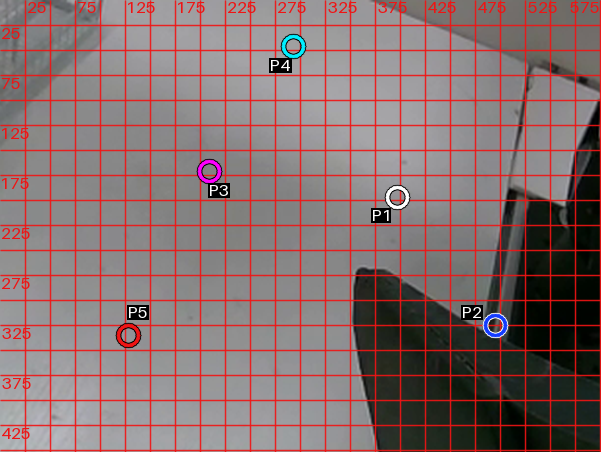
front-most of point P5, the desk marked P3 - Point P5.
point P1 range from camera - 23in.
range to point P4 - 27in.
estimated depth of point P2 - 21in.
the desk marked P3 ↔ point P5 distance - 6in.
